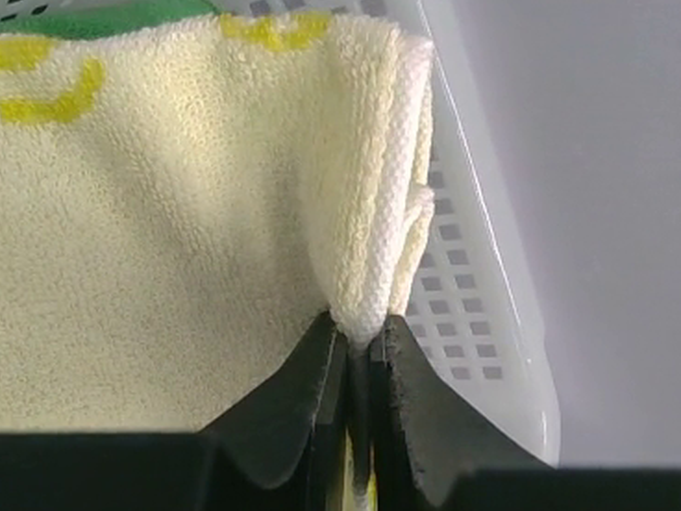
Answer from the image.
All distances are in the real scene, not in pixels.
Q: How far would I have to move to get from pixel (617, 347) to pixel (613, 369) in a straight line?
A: 0.011 m
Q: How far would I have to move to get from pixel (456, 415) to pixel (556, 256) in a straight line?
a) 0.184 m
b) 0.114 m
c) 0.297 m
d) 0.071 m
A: a
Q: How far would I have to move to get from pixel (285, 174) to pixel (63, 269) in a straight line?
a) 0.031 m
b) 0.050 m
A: b
